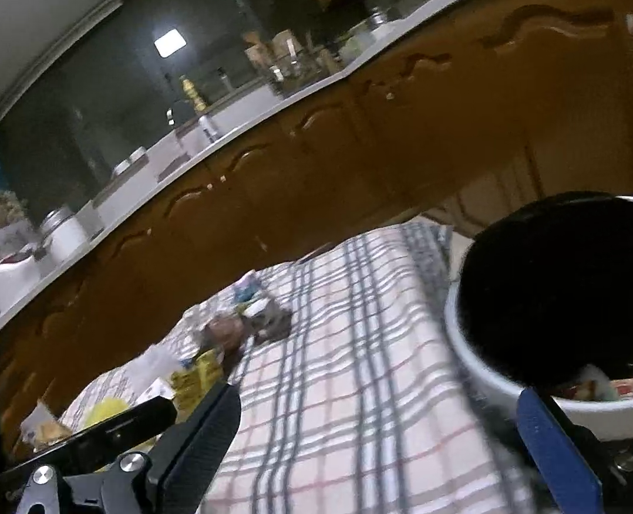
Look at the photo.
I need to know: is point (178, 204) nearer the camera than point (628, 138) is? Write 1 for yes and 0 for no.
0
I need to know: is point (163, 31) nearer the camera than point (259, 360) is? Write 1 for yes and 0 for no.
0
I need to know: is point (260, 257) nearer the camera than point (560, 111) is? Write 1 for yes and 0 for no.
0
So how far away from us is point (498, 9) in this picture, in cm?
45.2
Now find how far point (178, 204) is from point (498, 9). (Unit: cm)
141.1
